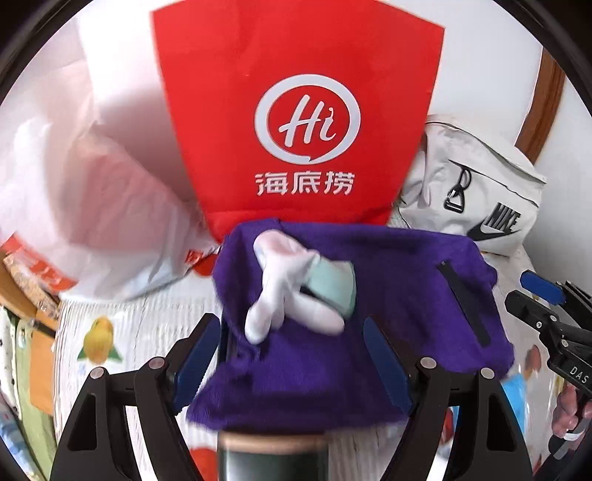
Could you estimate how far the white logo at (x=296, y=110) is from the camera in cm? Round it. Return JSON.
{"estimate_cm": 15}
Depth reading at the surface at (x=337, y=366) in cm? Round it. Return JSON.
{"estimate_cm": 20}
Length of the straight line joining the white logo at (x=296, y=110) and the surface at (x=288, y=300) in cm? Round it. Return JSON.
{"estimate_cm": 16}
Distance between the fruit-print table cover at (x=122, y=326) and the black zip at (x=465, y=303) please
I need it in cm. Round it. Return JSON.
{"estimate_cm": 44}
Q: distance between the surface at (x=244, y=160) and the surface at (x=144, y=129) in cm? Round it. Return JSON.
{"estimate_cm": 18}
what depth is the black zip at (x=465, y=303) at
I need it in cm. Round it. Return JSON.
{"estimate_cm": 23}
